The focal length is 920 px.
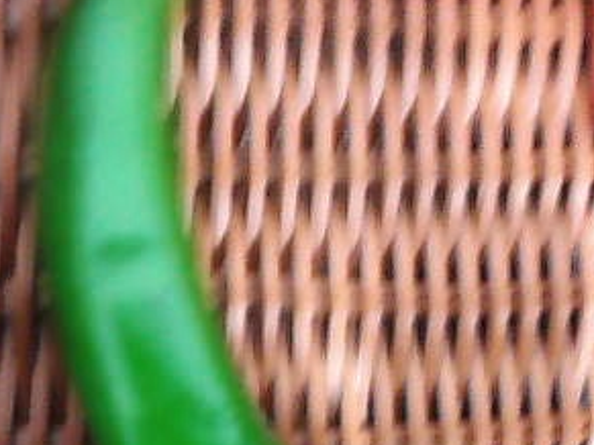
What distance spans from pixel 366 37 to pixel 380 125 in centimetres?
1.5

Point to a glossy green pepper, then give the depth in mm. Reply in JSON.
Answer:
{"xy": [178, 433], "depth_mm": 118}

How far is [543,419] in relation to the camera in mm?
158

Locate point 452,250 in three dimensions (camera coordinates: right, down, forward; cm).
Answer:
(2.6, 0.5, 15.9)

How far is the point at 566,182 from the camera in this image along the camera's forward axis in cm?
16.3

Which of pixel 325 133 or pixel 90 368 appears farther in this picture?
pixel 325 133

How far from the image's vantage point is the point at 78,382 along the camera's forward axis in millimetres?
124

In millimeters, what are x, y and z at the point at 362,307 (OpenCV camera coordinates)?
(11, 14, 155)

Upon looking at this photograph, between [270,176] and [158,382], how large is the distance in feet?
0.154

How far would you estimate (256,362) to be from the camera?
0.150 meters

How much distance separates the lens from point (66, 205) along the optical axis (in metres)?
0.126

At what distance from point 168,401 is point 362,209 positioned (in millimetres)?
53

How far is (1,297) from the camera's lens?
0.143 m

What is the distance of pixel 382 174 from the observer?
0.157 metres

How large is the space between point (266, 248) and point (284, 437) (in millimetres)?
31

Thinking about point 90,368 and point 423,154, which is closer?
point 90,368

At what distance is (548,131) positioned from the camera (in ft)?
0.533

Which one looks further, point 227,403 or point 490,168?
point 490,168
